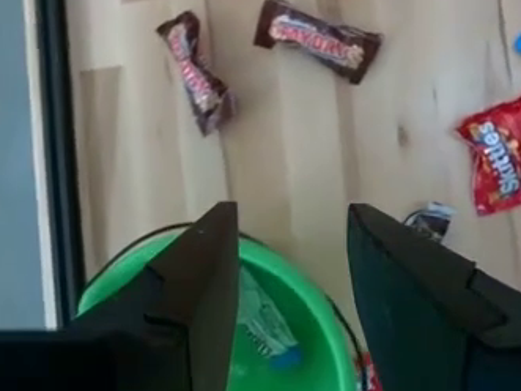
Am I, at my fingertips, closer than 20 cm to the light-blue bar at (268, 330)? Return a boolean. false
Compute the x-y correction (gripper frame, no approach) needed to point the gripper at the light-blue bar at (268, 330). right by 0.4 cm and down by 21.5 cm
